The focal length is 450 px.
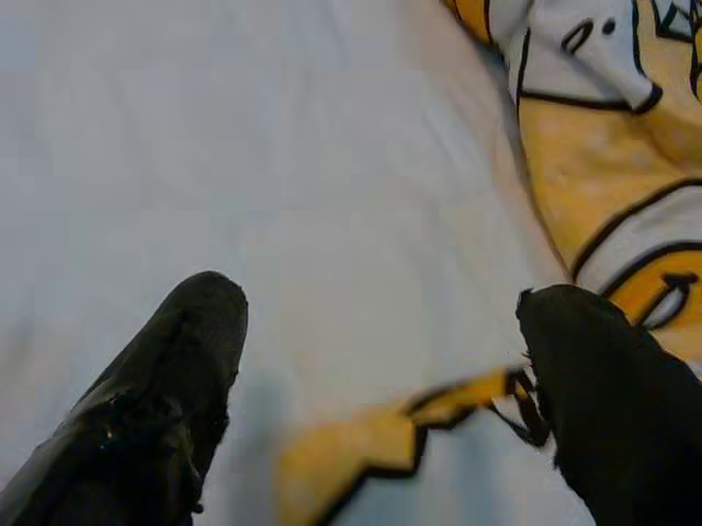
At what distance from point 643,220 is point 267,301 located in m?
0.190

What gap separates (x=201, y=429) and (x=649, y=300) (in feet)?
0.701

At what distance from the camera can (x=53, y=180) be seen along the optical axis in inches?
7.90

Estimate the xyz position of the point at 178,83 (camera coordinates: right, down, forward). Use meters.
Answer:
(-0.095, -0.099, 0.247)

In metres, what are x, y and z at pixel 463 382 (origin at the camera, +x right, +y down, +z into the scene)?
(0.049, 0.052, 0.192)

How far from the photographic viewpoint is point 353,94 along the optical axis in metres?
0.276

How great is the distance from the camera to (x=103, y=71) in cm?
23.9

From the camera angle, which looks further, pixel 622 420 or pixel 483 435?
pixel 483 435

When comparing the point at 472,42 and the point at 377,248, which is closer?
the point at 377,248

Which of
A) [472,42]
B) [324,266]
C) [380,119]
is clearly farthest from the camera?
[472,42]

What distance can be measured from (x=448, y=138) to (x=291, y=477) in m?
0.207

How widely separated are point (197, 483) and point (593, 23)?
279 mm

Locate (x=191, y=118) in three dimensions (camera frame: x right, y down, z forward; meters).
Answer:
(-0.084, -0.076, 0.237)

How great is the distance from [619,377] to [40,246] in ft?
0.679

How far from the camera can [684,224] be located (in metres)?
0.219

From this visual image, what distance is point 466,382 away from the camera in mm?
192

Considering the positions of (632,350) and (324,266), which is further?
(324,266)

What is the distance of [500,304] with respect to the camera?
0.220 m

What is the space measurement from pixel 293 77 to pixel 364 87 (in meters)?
0.045

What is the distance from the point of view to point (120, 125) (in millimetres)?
224

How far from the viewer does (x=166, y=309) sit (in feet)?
0.268

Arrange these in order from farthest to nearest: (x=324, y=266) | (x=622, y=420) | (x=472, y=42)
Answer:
(x=472, y=42) → (x=324, y=266) → (x=622, y=420)

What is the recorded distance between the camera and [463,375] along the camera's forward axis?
7.67 inches
